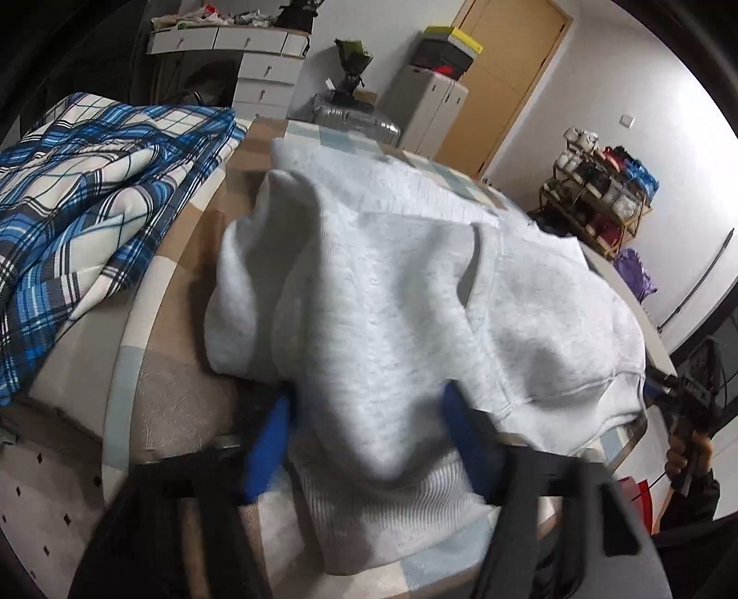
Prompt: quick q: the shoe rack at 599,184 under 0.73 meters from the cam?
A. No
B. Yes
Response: A

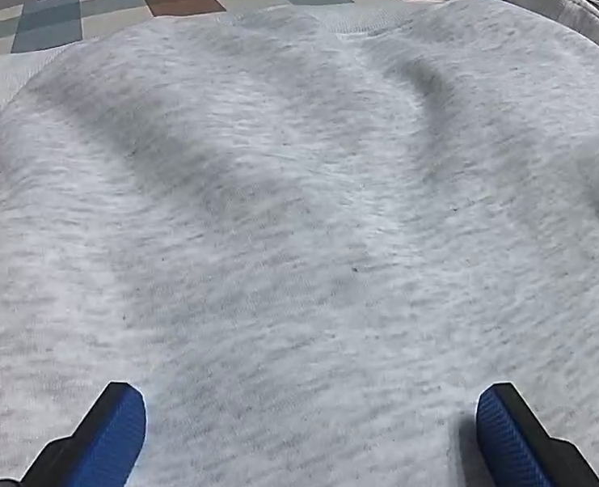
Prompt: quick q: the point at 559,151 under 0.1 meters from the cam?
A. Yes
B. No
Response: B

